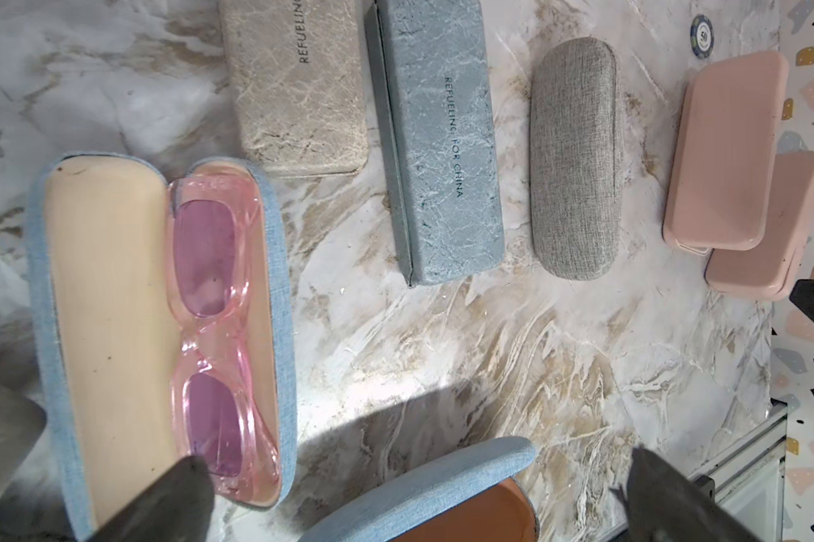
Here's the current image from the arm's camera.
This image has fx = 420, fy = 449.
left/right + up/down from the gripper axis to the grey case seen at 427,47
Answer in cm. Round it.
1cm right / 7cm up.
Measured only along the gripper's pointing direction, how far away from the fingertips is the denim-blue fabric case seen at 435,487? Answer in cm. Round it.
9cm.
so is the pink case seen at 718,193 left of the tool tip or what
No.
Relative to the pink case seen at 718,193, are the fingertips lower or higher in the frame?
Lower.
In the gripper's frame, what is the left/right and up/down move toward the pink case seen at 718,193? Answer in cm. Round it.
26cm right / 5cm down.
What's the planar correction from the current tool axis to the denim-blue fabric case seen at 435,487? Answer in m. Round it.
0.01m right / 0.14m down.
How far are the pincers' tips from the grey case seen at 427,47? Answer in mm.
205mm.
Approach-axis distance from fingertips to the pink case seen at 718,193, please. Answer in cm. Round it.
28cm.
